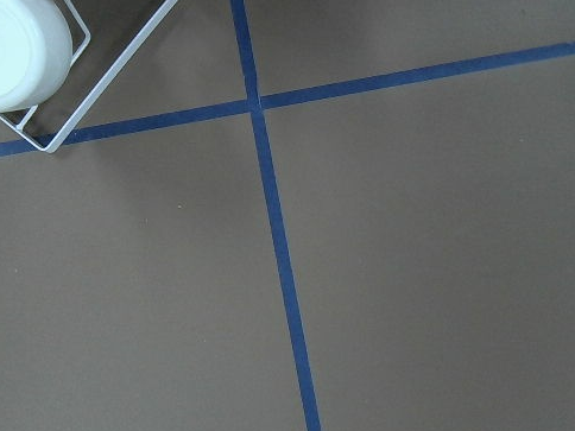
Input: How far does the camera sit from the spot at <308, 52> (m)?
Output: 0.405 m
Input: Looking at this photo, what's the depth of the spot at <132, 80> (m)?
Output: 0.397 m
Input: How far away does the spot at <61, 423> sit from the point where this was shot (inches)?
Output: 15.7 in
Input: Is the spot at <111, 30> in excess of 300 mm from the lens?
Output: Yes
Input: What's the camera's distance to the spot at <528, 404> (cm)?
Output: 41.9 cm
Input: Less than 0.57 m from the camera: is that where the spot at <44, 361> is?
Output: Yes
